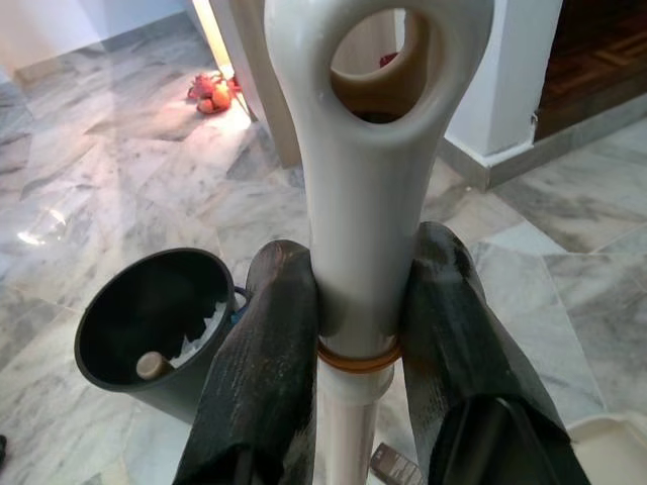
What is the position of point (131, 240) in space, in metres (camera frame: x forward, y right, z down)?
(1.228, -0.584, -0.005)

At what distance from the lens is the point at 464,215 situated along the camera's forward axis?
104.4 centimetres

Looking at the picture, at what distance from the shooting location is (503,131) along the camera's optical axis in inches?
38.92

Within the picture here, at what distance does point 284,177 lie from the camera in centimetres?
129.7

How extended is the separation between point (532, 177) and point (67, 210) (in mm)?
1475

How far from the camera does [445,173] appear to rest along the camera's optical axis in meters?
1.169

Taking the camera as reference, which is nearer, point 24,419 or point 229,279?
point 229,279

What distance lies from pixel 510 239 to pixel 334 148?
100.5 centimetres

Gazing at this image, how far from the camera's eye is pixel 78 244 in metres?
1.265

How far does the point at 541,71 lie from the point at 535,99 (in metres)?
0.069

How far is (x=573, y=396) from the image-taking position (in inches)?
29.06

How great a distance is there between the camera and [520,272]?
0.909 metres

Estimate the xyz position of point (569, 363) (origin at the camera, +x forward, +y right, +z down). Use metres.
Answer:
(0.779, 0.464, 0.231)

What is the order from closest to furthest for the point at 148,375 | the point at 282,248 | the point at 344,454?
the point at 282,248
the point at 344,454
the point at 148,375

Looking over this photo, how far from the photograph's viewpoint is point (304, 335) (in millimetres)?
64

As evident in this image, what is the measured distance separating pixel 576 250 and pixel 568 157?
33.8cm

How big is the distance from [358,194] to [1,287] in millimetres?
1489

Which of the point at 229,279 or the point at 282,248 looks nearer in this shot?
the point at 282,248

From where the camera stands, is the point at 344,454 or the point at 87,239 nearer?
the point at 344,454

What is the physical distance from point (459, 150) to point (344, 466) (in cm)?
107.1

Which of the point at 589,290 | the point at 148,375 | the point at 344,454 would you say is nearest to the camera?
the point at 344,454

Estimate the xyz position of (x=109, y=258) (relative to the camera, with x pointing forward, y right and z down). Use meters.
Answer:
(1.193, -0.633, 0.046)

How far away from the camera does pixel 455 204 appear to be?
107.8 cm
